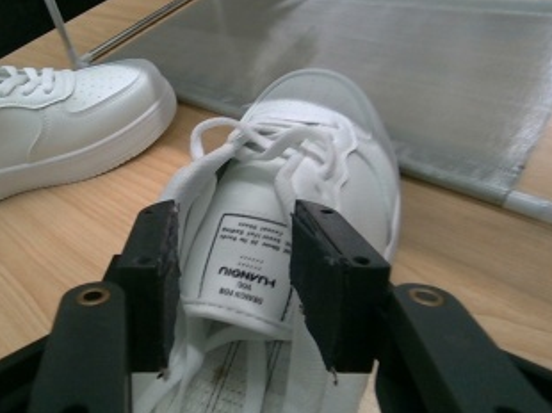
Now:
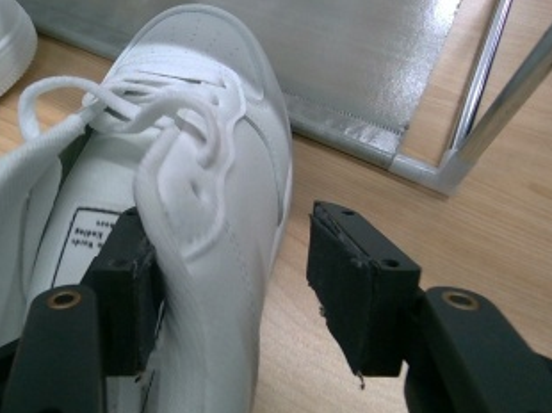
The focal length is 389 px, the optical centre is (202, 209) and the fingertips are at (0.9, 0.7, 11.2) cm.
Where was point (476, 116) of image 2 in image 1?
out of view
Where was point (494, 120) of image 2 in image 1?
out of view
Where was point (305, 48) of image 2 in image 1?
[411, 101]
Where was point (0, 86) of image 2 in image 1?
[148, 140]
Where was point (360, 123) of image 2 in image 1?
[470, 164]
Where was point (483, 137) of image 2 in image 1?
out of view
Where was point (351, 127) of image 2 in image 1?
[461, 167]
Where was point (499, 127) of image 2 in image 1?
out of view
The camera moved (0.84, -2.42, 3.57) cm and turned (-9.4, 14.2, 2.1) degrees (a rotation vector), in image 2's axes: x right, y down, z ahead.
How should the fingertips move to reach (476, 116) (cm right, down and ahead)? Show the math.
Match in image 1: out of view, so can't triangulate
Depth by eye ≈ 23.9 cm
Right of the camera ≈ 17.1 cm
Down from the camera ≈ -5.8 cm
From the fingertips = (right, down, depth) − fingertips = (17.1, -5.8, 23.9) − (0.9, 0.7, 11.2) = (16.2, -6.5, 12.7) cm
Is that point where the fingertips would close? no
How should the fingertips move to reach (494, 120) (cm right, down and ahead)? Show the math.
Match in image 1: out of view, so can't triangulate
Depth by eye ≈ 16.8 cm
Right of the camera ≈ 12.8 cm
Down from the camera ≈ -3.9 cm
From the fingertips = (right, down, depth) − fingertips = (12.8, -3.9, 16.8) − (0.9, 0.7, 11.2) = (11.9, -4.6, 5.6) cm
Is that point where the fingertips would close? no
